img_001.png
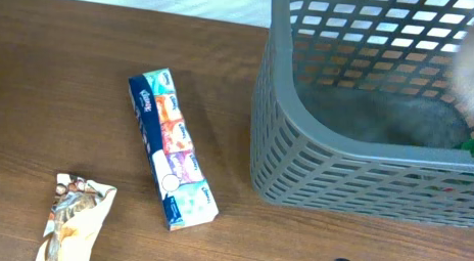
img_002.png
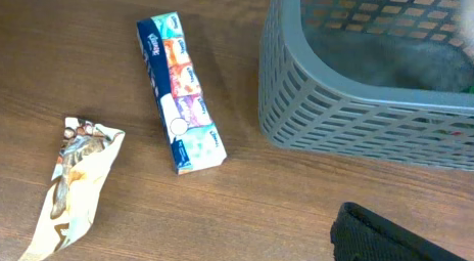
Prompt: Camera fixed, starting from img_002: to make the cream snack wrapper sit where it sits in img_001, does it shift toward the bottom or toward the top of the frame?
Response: toward the bottom

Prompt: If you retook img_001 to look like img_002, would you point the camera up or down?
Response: down

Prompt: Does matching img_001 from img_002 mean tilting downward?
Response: no

